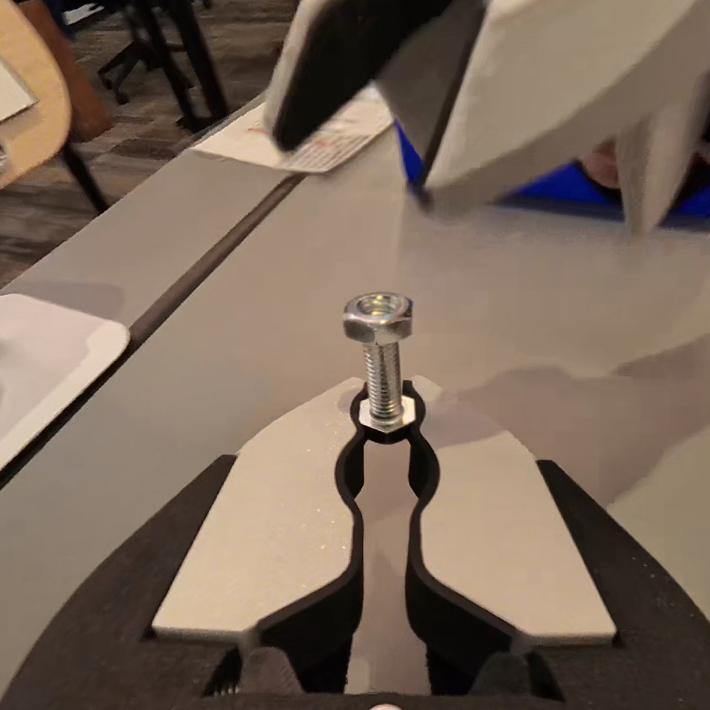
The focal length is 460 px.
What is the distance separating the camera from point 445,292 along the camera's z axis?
0.344 metres

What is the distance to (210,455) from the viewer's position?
0.275 m

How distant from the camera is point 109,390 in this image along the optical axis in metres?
0.329

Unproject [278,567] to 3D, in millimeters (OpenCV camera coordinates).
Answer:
(-12, 34, 69)

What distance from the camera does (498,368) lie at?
11.23 inches

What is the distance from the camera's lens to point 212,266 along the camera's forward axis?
1.363ft

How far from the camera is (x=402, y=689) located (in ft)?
0.572

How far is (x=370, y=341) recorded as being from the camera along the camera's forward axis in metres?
0.094

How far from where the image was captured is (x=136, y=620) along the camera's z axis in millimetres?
62

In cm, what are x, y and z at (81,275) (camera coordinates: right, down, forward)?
(-23.5, -6.3, 43.6)

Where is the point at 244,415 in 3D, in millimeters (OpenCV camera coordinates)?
(-68, 41, 294)

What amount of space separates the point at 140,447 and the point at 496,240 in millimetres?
301

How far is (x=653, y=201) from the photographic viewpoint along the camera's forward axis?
3.50 inches
